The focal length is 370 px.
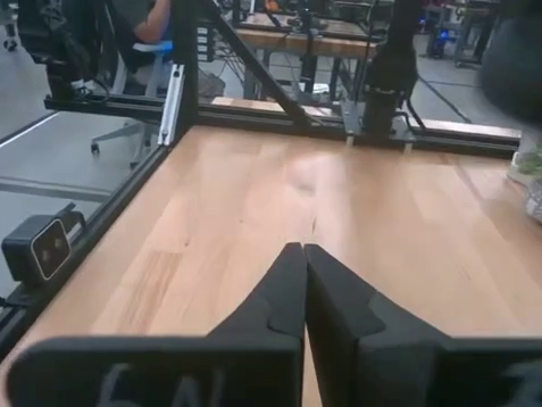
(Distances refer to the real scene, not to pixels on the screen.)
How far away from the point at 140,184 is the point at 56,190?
6.120ft

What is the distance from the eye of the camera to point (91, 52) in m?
0.726

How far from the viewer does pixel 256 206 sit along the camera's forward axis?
19.01 inches

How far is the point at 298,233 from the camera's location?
0.438 m

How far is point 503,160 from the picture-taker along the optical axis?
678mm

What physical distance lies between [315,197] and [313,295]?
1.417 ft

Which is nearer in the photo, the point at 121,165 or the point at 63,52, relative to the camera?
the point at 63,52

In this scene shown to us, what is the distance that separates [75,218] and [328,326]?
0.375 meters

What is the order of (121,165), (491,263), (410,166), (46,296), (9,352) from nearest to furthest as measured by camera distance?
1. (9,352)
2. (46,296)
3. (491,263)
4. (410,166)
5. (121,165)

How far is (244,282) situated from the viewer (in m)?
0.364

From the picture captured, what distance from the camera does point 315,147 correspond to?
0.665m

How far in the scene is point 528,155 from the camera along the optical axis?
0.482m

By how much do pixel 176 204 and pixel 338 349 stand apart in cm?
42.7

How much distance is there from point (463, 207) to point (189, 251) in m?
0.384

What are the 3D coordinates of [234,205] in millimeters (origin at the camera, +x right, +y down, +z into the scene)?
(-48, 2, 482)

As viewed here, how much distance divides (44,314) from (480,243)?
0.472 m

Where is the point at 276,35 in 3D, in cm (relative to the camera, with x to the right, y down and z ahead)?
(2.8, -81.9, 178.5)

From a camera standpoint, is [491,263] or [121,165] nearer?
[491,263]

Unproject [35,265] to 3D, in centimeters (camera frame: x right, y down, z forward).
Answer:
(-20.0, 5.3, 31.1)

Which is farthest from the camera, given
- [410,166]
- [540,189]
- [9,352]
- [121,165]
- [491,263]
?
[121,165]

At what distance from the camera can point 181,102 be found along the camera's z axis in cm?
67.5

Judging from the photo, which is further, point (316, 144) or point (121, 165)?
point (121, 165)

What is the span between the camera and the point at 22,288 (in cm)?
32.8
